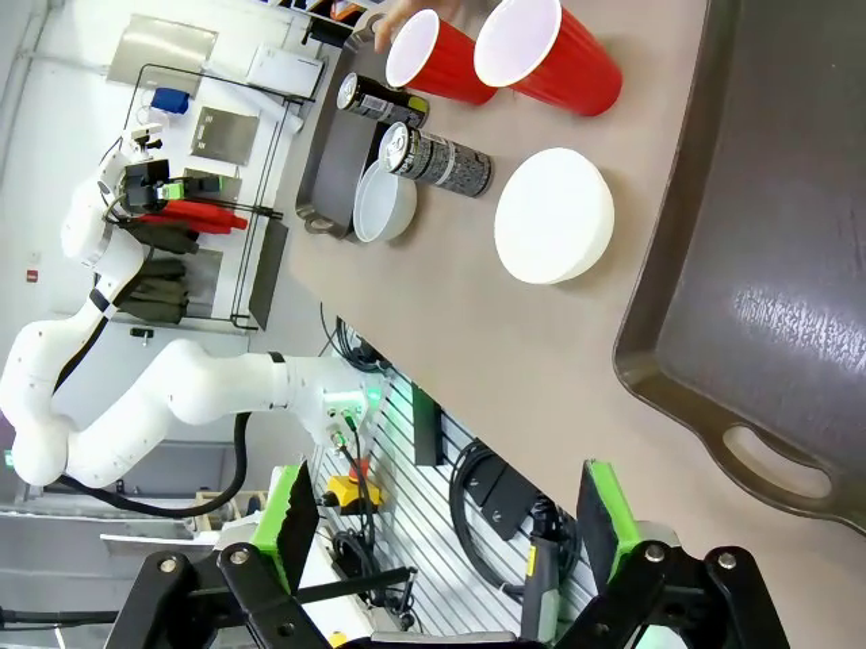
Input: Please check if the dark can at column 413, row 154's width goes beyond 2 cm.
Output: Yes
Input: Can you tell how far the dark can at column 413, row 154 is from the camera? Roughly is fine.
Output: The depth is 45 cm.
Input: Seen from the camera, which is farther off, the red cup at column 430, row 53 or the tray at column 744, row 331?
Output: I'd go with the red cup.
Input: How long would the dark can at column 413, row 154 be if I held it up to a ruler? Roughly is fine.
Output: 12 cm or so.
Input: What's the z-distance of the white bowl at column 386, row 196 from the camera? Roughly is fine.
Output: Roughly 64 cm.
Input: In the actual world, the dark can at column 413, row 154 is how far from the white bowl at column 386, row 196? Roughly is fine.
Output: Roughly 20 cm in a straight line.
